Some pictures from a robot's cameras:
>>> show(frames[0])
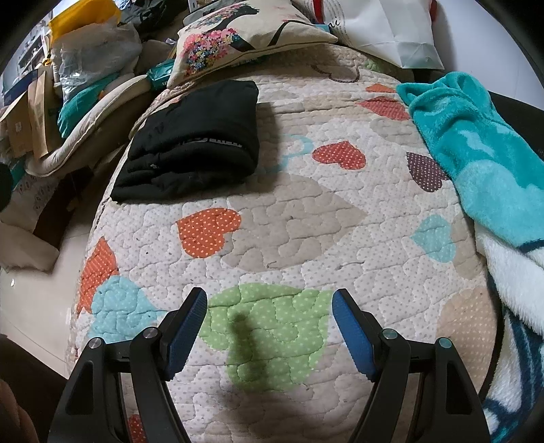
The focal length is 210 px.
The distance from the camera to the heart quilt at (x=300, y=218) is 185 millimeters.
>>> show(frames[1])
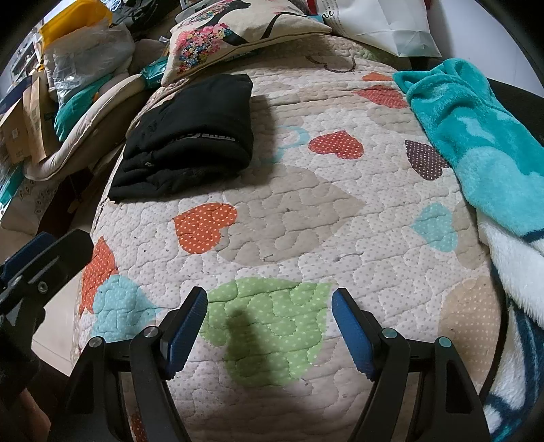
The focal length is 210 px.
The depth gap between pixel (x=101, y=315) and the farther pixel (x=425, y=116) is 47 millimeters.
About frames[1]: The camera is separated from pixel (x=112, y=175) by 285 millimeters.
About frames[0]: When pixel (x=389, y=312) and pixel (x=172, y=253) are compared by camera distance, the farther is pixel (x=172, y=253).
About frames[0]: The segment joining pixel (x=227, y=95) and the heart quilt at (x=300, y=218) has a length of 184 millimeters.
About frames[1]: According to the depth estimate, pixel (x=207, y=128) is 168 millimeters from the camera.
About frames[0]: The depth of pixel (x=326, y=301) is 139 millimeters.
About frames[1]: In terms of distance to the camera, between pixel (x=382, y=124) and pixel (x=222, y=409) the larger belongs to pixel (x=382, y=124).
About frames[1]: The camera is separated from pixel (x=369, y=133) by 225 millimeters.
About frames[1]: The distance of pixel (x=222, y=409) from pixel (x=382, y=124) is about 353 millimeters.
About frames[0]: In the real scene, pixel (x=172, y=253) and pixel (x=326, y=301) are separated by 134 millimeters, point to point.
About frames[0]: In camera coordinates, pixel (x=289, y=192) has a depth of 203 millimeters.
